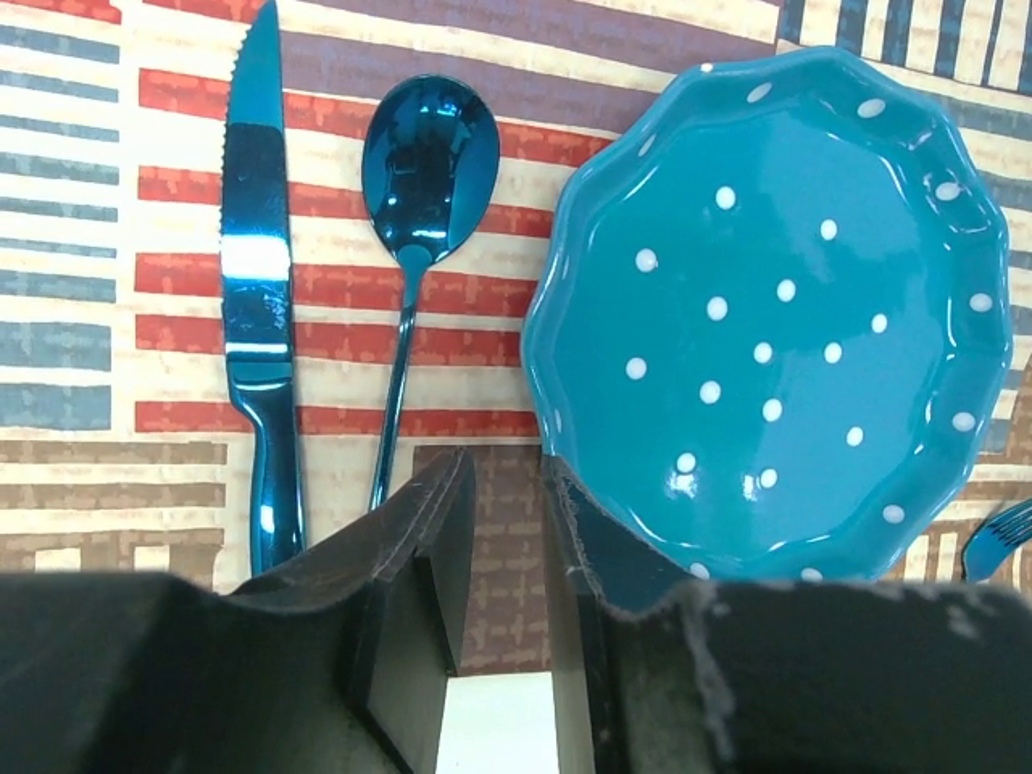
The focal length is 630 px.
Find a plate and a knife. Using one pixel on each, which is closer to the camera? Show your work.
Plate: pixel (768, 326), depth ≈ 23.3 cm
Knife: pixel (255, 221), depth ≈ 18.6 cm
Compare the depths: 18.6 < 23.3
Closer to the camera: knife
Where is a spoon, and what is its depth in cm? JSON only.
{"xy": [431, 153], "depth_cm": 17.6}
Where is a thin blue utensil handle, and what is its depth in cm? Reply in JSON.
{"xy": [260, 386], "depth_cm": 19.2}
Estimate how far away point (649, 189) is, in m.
0.21
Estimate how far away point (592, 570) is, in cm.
8.0
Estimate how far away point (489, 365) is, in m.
0.21
